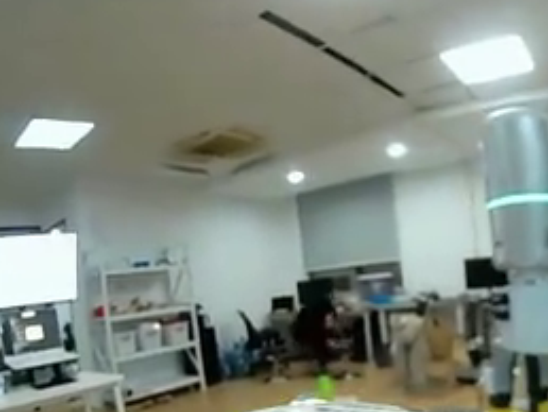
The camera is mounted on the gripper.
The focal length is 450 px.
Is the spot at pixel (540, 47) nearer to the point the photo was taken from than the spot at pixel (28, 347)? No.
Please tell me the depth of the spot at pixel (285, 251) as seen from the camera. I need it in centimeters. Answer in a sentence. The range from the camera to the spot at pixel (285, 251) is 651 cm.
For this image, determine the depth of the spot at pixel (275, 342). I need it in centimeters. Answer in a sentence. The spot at pixel (275, 342) has a depth from the camera of 556 cm.
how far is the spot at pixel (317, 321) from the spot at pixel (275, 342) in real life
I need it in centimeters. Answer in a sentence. The direct distance between the spot at pixel (275, 342) and the spot at pixel (317, 321) works out to 66 cm.
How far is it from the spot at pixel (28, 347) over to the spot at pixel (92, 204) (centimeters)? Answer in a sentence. From the spot at pixel (28, 347) to the spot at pixel (92, 204) it is 316 cm.
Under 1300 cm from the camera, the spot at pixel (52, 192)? Yes.
